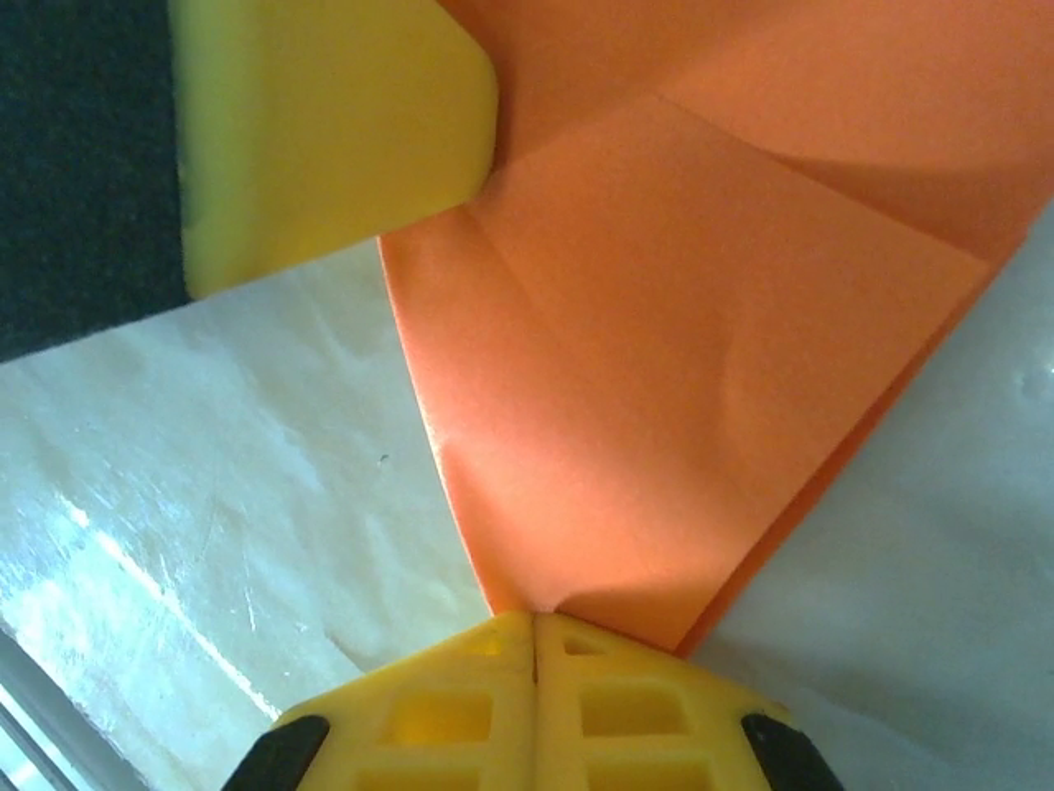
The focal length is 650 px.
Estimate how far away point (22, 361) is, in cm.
14.0
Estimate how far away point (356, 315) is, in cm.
9.6
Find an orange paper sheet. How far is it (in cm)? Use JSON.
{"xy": [748, 201], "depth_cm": 6.8}
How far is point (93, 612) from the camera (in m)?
0.151
